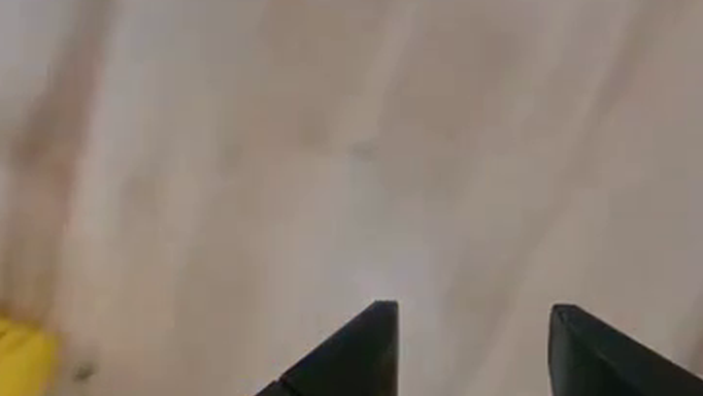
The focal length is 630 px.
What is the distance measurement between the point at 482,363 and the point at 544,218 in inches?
2.51

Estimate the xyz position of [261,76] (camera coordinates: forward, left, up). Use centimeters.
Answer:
(21.1, 2.8, 3.9)

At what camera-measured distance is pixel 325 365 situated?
0.258 feet

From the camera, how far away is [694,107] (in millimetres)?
199

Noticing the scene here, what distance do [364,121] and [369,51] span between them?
23 mm

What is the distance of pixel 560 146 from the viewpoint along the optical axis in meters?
0.208

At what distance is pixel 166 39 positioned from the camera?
210 millimetres

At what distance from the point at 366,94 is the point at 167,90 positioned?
0.064 meters

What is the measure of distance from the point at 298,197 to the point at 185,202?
3.9 cm

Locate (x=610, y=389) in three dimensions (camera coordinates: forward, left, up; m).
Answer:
(0.076, -0.033, -0.025)

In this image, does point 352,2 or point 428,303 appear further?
point 428,303

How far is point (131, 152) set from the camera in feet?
0.732

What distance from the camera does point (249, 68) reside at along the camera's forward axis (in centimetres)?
21.0

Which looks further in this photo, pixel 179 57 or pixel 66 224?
pixel 66 224

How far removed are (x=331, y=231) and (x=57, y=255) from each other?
9.9 cm

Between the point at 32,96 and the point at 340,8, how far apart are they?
0.106 metres

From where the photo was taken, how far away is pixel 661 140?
0.203 m

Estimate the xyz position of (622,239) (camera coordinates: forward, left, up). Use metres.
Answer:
(0.216, -0.097, -0.015)

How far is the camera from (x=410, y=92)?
0.207 metres

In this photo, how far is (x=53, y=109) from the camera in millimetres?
221
